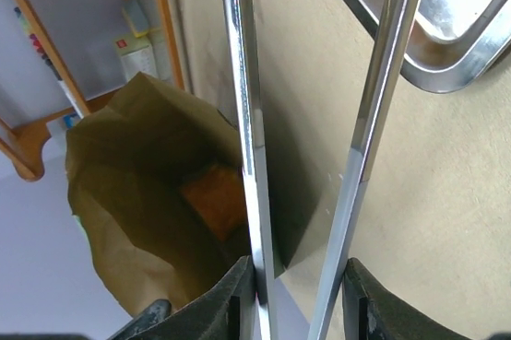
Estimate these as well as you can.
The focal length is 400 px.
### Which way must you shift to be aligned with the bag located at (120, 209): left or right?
left

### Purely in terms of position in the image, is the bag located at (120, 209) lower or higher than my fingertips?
higher

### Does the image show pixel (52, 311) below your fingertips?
yes

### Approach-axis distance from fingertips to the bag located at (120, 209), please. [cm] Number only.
15.0

